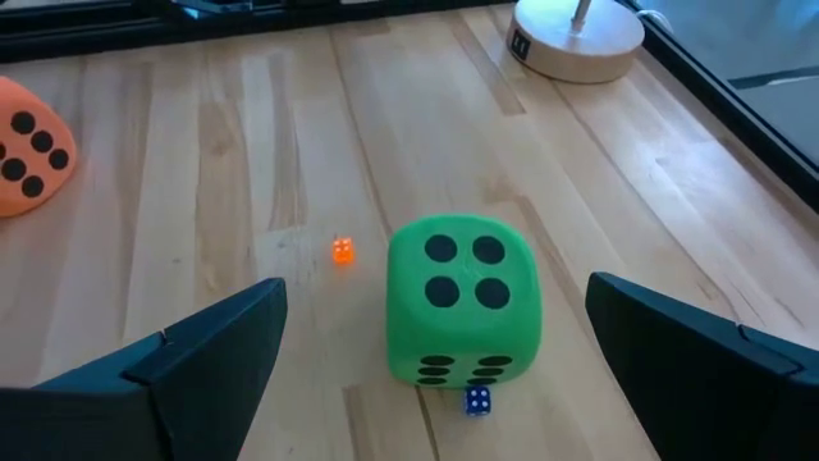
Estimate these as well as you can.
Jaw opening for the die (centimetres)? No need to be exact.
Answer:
8
